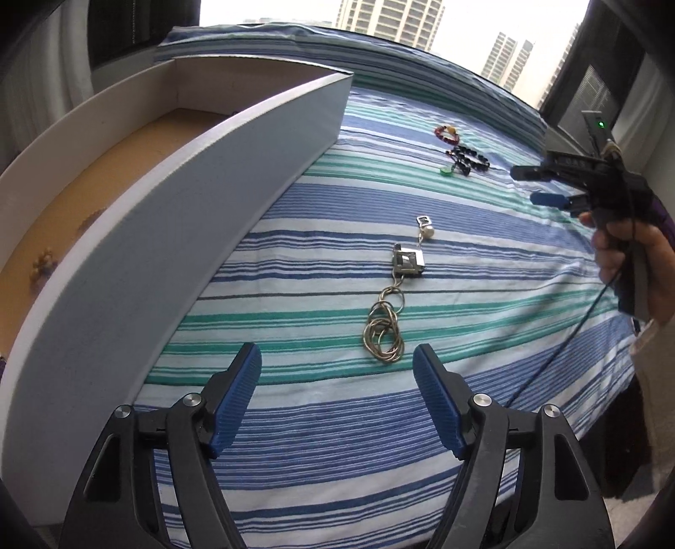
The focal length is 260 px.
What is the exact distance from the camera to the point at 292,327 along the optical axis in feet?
0.560

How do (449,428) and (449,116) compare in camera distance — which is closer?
(449,428)

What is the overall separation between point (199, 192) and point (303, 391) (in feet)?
0.428

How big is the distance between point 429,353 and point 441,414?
0.030 metres

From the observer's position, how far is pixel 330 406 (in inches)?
5.80

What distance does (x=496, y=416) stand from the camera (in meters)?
0.063

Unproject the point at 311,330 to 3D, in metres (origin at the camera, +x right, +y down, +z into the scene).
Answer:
(-0.016, 0.034, 0.173)

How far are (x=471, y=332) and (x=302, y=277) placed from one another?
5.77 inches

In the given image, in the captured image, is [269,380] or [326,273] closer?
[269,380]

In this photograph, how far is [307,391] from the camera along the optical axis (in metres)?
0.150

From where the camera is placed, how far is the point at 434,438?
0.476 ft

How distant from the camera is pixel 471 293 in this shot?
219 mm

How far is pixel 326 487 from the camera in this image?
119mm

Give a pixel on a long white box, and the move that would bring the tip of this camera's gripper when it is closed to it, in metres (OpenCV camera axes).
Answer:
[202,210], offset (-0.076, -0.074, 0.002)

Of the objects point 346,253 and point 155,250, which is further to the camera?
point 346,253

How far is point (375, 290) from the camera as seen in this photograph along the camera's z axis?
0.200m

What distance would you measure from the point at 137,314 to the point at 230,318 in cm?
6.7

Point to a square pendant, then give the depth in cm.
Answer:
(407, 262), 21.3 cm

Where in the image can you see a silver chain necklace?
(387,327)

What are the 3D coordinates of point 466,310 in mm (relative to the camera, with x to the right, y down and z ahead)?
(115, 27, 208)
